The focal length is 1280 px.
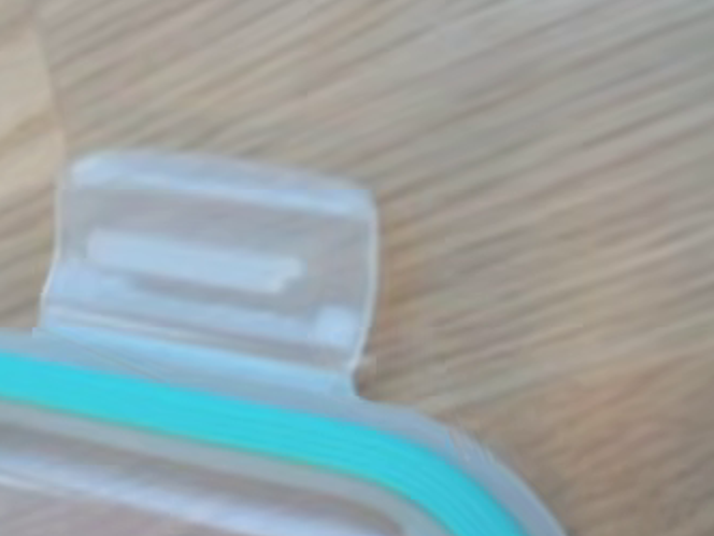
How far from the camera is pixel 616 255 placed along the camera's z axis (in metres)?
0.16

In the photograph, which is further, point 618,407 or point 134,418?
point 134,418

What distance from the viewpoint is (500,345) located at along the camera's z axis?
163 mm

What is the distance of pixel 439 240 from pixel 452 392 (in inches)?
0.78

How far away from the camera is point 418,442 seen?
0.16 meters

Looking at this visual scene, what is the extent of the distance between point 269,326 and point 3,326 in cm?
4.5

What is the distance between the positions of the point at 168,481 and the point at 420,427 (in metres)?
0.04

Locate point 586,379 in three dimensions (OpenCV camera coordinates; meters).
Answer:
(0.028, 0.014, 0.158)

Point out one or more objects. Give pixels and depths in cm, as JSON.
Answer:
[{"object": "lid", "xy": [155, 422], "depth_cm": 17.6}]

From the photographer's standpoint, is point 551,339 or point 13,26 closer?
point 551,339

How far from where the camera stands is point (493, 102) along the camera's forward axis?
0.545ft

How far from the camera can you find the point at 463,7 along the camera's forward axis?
16.9 cm

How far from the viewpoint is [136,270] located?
0.599 feet

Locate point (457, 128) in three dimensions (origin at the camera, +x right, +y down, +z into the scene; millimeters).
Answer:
(13, -18, 168)

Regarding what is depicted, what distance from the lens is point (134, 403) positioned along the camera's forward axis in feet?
0.58

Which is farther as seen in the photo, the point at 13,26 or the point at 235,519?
the point at 13,26

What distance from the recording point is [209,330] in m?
0.18
